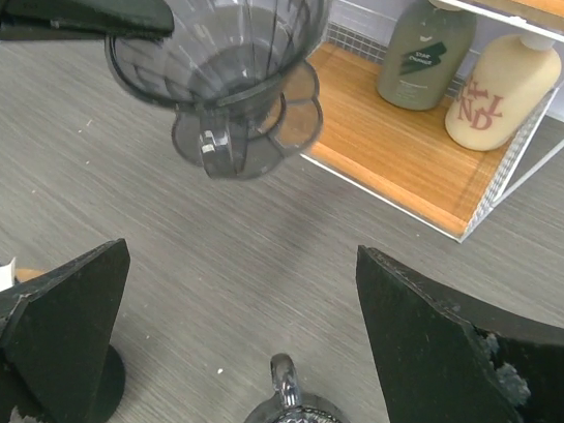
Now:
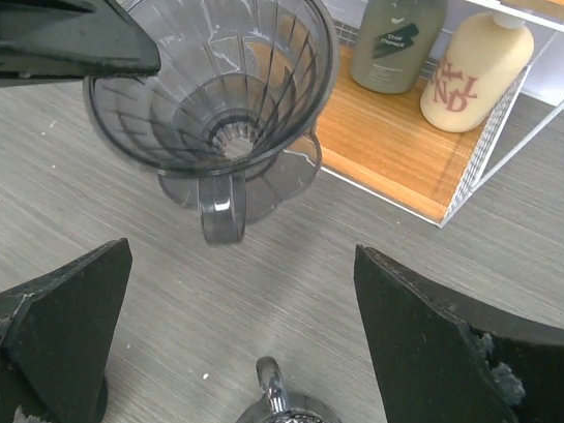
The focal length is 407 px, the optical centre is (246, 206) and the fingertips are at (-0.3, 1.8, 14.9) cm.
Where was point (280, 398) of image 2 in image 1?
[293, 394]
